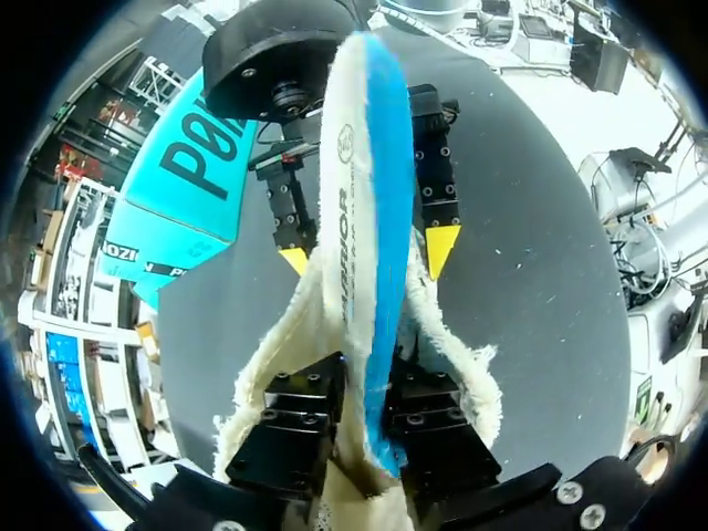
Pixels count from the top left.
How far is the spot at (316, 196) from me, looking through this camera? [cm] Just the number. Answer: 21.3
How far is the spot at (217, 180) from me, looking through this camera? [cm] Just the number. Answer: 23.6
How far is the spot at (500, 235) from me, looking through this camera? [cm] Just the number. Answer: 14.7
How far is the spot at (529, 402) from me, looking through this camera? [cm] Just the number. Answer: 11.4
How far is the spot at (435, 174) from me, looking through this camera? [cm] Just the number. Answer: 11.2
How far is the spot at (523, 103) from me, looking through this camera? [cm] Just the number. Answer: 15.3
